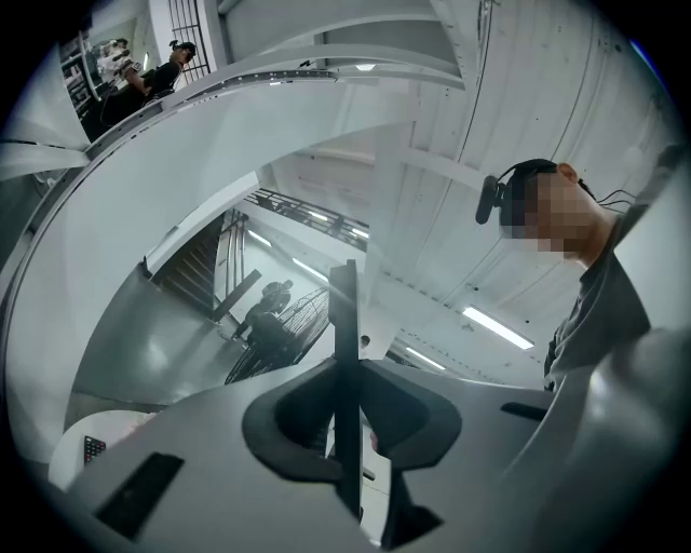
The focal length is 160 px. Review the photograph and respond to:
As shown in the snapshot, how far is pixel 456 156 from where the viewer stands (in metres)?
1.057

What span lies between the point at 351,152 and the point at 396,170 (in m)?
3.824

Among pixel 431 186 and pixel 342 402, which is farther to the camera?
pixel 431 186

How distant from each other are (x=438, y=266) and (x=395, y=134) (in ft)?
5.575

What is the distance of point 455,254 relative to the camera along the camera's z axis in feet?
5.870

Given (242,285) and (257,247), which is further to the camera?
(257,247)

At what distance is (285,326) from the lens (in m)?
0.747

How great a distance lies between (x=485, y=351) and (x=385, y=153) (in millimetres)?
4031

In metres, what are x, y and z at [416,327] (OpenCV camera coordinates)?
(1.729, 1.210, 3.627)

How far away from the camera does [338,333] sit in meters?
0.110

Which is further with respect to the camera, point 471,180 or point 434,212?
point 434,212

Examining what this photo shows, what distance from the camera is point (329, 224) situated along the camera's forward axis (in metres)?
4.088

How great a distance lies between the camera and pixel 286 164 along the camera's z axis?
5225 millimetres

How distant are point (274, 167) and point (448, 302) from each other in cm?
665.1

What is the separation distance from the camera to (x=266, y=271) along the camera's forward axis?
4.159m

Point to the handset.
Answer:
[343,308]

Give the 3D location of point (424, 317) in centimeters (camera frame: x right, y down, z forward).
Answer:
(164.7, 80.9, 307.5)

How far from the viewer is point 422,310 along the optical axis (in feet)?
9.708
